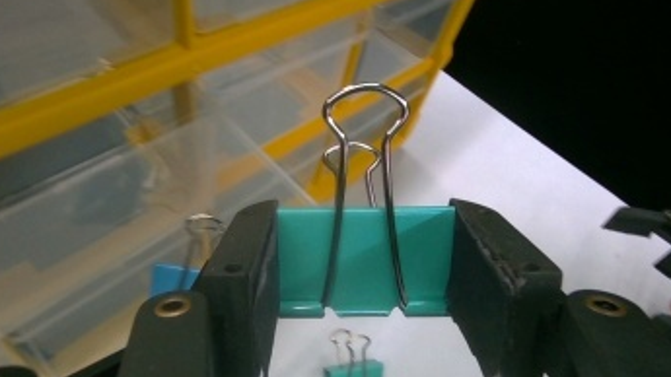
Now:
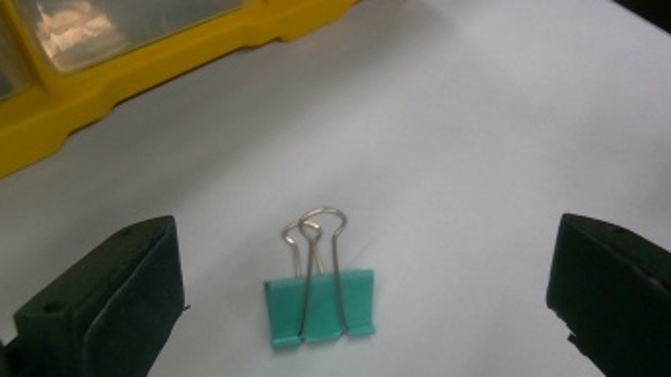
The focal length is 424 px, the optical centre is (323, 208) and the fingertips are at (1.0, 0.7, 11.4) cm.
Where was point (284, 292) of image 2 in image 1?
out of view
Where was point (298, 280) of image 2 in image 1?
[344, 371]
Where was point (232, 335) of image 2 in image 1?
out of view
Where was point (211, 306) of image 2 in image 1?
out of view
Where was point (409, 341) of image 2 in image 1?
out of view
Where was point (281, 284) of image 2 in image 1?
[334, 372]
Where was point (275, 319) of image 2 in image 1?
out of view
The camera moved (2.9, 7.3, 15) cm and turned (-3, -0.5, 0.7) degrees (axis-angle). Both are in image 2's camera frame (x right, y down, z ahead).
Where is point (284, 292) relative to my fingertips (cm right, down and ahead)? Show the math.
In image 1: out of view, so can't triangulate
Depth ≈ 16.1 cm
Right of the camera = (x - centre x) * depth / focal length = (284 - 323) * 16.1 / 424 = -1.5 cm
Down from the camera = (y - centre y) * depth / focal length = (292 - 208) * 16.1 / 424 = 3.2 cm
Offset = (right, down, depth) - fingertips = (-1.5, 3.2, 16.1) - (1.0, 0.7, 11.4) = (-2.5, 2.5, 4.7) cm
Between the fingers? no
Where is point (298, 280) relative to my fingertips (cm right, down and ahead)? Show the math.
In image 1: (344, 371)
Lens distortion: small
Without the rotation = (344, 371) rotated by (3, 0.5, -0.7) degrees = (349, 346)
Disparity in y = 346 - 280 = 66 px
Pixels from centre = 346 - 208 = 138 px
Depth = (focal length * move down - pixels from centre * move ahead) / disparity = (424 * 7.3 - 138 * 15) / 66 = (3095.2 - 2070) / 66 = 1025.2 / 66 = 15.5 cm
Right of the camera = (x - centre x) * depth / focal length = (298 - 323) * 15.5 / 424 = -0.9 cm
Down from the camera = (y - centre y) * depth / focal length = (280 - 208) * 15.5 / 424 = 2.6 cm
Offset = (right, down, depth) - fingertips = (-0.9, 2.6, 15.5) - (1.0, 0.7, 11.4) = (-1.9, 1.9, 4.1) cm
Between the fingers? no
